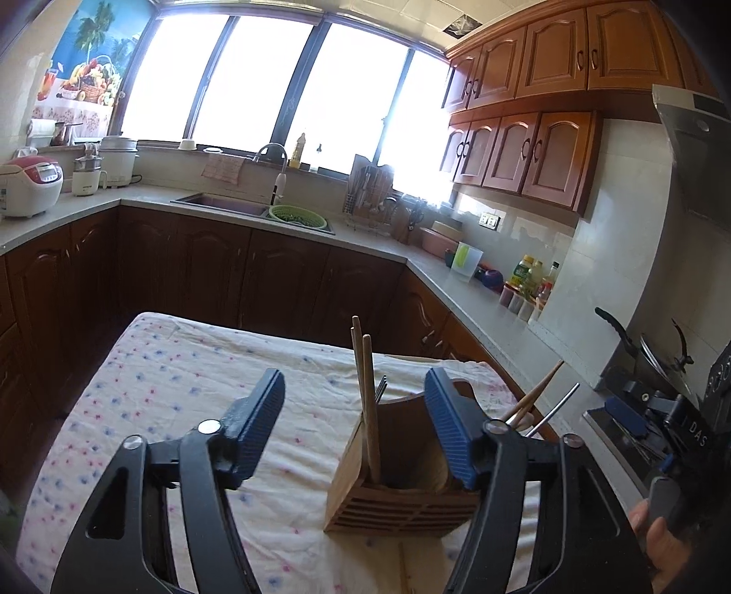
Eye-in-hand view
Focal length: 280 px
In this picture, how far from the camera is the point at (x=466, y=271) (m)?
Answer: That's 1.220 metres.
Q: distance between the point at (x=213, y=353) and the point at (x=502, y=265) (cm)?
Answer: 143.7 centimetres
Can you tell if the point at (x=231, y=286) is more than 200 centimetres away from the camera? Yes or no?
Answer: No.
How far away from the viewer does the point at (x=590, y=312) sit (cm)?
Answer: It's 64.2 centimetres away.
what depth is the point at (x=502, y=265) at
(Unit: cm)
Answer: It's 136.8 centimetres away.
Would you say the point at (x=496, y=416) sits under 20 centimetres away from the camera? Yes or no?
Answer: No.
